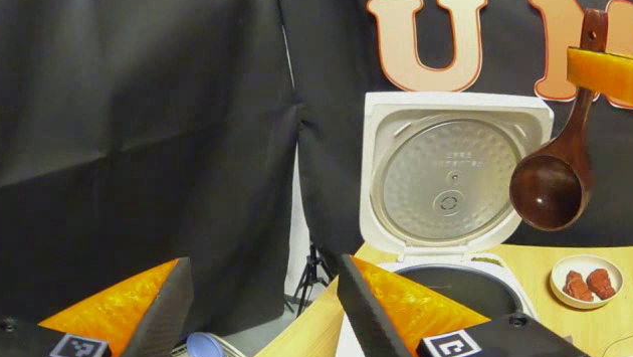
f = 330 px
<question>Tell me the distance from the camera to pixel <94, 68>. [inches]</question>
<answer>17.0 inches.</answer>
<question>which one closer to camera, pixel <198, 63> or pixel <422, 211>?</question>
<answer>Pixel <422, 211>.</answer>
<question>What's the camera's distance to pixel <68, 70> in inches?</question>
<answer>15.3 inches.</answer>
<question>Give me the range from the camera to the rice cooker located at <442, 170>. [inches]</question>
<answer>15.3 inches.</answer>
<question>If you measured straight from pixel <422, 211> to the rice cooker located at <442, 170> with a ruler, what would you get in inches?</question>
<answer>2.9 inches.</answer>
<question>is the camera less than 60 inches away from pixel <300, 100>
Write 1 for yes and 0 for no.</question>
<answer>1</answer>
